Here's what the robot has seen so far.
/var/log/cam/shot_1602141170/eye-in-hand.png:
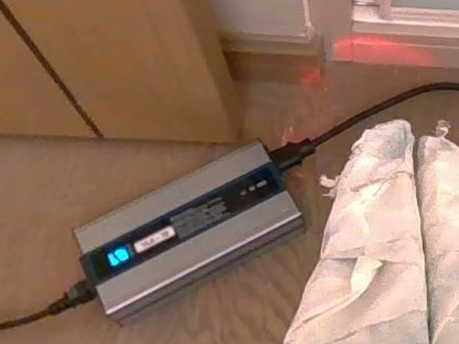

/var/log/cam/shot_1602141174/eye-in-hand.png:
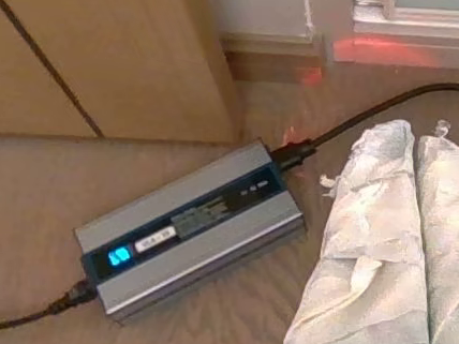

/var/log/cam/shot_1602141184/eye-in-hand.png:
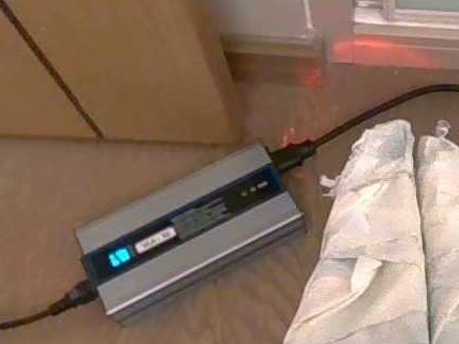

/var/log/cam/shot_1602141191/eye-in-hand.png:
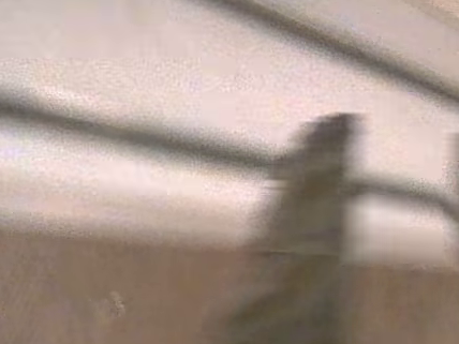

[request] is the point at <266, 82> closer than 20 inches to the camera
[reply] Yep.
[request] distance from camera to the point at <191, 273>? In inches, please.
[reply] 14.4 inches.
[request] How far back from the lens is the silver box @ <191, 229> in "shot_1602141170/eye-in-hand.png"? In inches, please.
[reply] 29.9 inches.
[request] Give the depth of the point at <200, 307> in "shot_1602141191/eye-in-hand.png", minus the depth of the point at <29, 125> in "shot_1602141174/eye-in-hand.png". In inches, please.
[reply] -18.6 inches.
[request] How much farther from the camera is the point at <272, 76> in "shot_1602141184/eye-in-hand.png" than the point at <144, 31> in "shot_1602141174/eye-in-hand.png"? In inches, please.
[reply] 9.1 inches.
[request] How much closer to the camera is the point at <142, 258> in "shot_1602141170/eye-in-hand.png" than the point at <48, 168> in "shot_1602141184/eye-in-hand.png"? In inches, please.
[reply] 5.3 inches.
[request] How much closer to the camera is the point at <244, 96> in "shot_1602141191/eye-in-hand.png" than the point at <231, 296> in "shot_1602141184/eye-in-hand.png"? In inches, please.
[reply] 21.2 inches.
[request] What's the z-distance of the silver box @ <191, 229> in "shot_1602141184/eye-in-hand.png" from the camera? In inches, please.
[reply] 30.0 inches.
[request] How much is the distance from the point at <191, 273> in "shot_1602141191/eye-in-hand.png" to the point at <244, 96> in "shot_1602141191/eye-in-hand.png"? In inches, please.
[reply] 6.0 inches.
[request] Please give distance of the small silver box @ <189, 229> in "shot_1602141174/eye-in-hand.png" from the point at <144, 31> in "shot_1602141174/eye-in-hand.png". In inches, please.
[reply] 8.7 inches.
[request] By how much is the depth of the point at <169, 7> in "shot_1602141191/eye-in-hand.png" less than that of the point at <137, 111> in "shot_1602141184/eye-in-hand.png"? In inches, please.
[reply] 22.9 inches.
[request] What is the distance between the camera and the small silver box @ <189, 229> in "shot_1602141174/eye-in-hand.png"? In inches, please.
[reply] 30.0 inches.
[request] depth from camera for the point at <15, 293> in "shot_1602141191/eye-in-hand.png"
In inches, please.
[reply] 12.4 inches.
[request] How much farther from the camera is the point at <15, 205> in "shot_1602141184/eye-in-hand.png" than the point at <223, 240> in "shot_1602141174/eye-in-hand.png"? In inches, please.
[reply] 5.1 inches.
